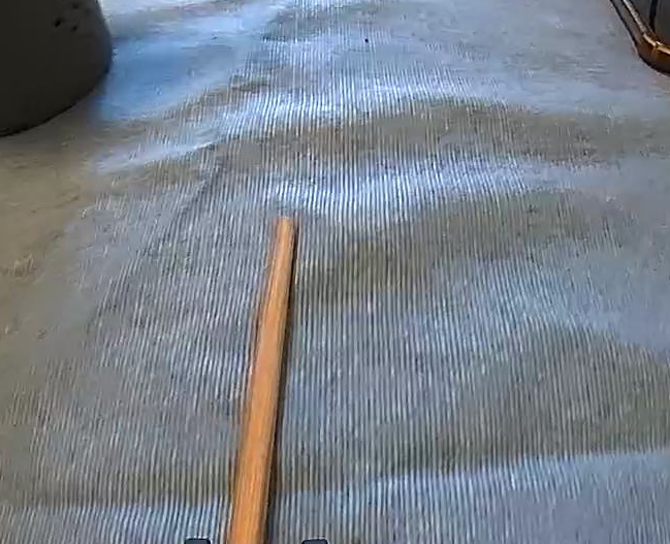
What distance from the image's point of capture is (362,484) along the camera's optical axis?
0.424 ft

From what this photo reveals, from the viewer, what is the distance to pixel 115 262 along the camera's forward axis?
0.169m

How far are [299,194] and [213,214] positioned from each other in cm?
2.5

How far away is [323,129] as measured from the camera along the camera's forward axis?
0.644 feet

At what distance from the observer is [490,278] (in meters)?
0.161

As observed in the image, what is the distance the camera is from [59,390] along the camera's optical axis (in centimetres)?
14.6

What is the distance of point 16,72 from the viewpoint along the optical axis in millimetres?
192

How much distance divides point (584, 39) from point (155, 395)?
0.208 meters

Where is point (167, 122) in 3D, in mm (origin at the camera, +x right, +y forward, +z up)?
(-54, 204, 52)

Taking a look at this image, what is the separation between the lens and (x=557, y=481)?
12.8 cm

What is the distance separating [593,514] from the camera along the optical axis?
123 millimetres

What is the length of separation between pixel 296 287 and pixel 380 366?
0.100ft

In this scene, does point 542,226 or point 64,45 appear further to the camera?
point 64,45

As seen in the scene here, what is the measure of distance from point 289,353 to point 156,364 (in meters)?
0.033

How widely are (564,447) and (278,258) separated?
3.34 inches

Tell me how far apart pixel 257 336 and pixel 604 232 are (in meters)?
0.101

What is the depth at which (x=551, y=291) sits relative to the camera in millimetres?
158

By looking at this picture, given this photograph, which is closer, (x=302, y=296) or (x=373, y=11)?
(x=302, y=296)

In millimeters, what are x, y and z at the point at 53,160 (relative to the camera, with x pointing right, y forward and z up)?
(-93, 198, 41)

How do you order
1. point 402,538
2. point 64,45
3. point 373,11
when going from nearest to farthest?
point 402,538, point 64,45, point 373,11

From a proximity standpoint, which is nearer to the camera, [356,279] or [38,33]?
[356,279]

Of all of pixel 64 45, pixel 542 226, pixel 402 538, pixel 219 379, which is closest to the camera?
pixel 402 538

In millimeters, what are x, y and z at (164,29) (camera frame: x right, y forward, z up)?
(-66, 242, 102)
